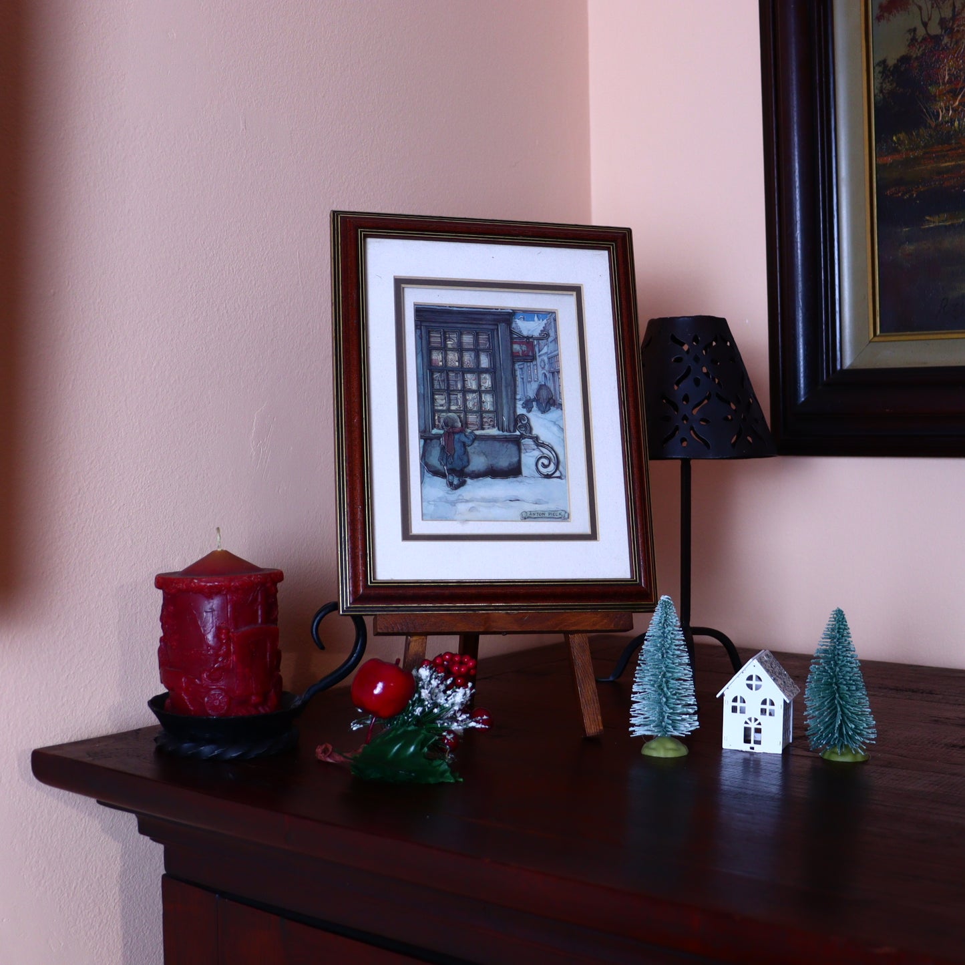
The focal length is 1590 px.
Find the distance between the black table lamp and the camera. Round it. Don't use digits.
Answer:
one hundred forty-six centimetres
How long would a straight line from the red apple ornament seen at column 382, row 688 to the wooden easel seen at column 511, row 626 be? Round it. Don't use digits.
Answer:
twelve centimetres
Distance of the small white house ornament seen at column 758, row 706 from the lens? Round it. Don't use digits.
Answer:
one hundred twenty-five centimetres
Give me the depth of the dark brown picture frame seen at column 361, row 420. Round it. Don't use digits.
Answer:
one hundred twenty-six centimetres
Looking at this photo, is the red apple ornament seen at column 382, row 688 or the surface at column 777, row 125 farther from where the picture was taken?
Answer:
the surface at column 777, row 125
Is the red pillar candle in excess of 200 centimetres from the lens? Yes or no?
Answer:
no
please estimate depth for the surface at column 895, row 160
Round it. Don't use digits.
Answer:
one hundred sixty-four centimetres
